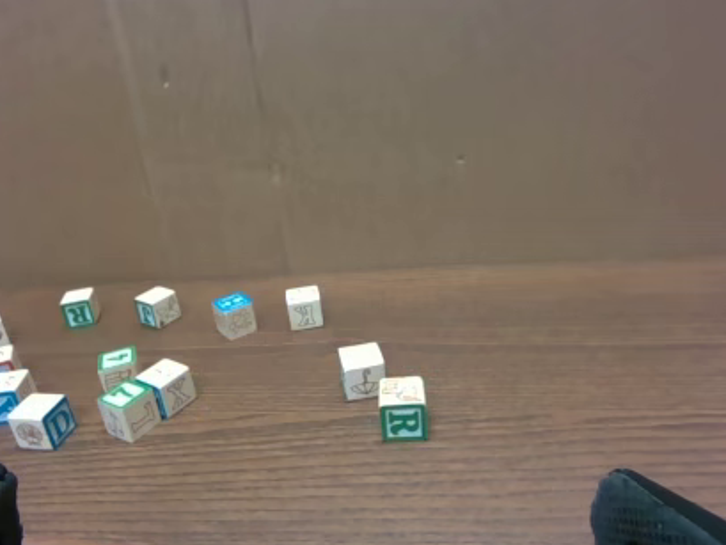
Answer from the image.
Tell me how far into the scene the spot at x=707, y=160 sits, measured from the camera.
A: 22 inches B: 11 inches
A: 22 inches
Guess how far the spot at x=105, y=13 is from the lens.
A: 22 inches B: 11 inches
A: 22 inches
how about the spot at x=513, y=295, is it farther than 40 inches from the camera
A: No B: Yes
A: No
Could you estimate how far the spot at x=224, y=228 is from the camera?
A: 15 inches B: 26 inches C: 6 inches D: 9 inches
B: 26 inches
distance from camera to the spot at x=473, y=176?
A: 49 inches B: 23 inches C: 11 inches D: 5 inches
B: 23 inches
